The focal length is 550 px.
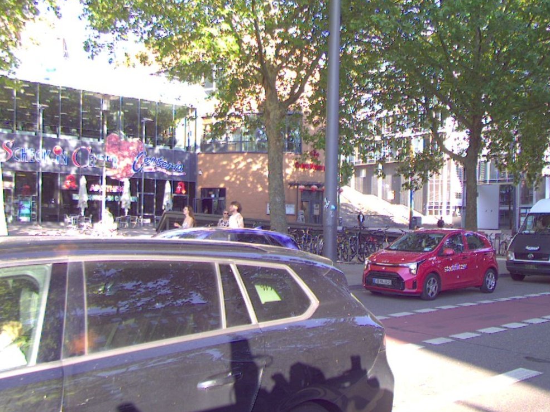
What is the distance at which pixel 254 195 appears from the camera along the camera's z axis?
4514cm

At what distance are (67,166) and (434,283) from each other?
34.4 meters

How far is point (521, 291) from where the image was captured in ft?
42.2

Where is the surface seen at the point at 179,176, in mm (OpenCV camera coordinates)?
(-7837, -2330, 45749)

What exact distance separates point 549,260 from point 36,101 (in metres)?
35.0

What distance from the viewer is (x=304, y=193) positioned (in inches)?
1958

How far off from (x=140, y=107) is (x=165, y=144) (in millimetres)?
5234

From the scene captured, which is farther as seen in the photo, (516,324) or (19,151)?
(19,151)

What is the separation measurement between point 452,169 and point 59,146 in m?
49.5

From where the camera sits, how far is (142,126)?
42.6m

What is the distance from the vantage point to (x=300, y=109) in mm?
18440

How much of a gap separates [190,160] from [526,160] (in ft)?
84.4

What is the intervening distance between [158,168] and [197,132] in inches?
184

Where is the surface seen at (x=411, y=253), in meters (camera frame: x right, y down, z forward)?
(2.87, 0.97, 11.66)

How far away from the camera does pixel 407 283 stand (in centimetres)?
1129

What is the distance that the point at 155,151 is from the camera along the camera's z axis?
44.5m

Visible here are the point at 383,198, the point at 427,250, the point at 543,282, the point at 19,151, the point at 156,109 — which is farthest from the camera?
the point at 383,198

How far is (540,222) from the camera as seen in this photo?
56.3 ft

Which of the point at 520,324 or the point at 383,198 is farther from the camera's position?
the point at 383,198

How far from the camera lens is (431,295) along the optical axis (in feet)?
37.6

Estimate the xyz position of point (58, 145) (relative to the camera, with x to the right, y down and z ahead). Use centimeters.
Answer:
(-1549, -420, 4003)

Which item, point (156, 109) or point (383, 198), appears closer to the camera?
point (156, 109)

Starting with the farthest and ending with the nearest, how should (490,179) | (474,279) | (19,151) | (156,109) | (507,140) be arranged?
(490,179) → (156,109) → (19,151) → (507,140) → (474,279)
